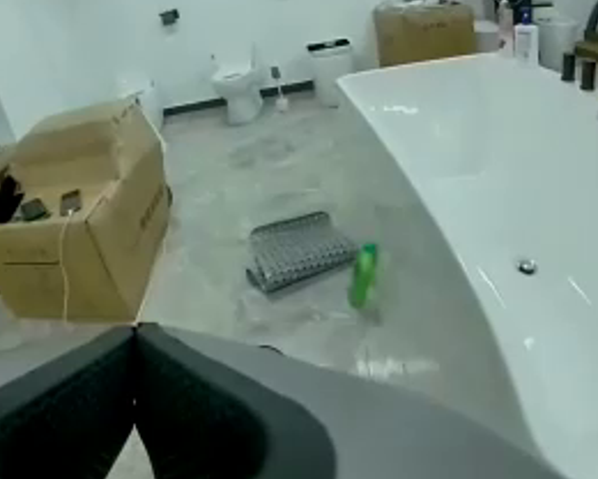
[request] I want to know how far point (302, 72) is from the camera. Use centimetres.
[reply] 334.6
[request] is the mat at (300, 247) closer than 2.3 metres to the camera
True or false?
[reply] True
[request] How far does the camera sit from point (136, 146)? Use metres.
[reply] 1.292
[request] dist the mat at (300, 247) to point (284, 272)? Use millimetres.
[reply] 165
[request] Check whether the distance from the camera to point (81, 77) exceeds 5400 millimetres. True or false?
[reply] False
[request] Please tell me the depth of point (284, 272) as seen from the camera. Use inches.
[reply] 50.6
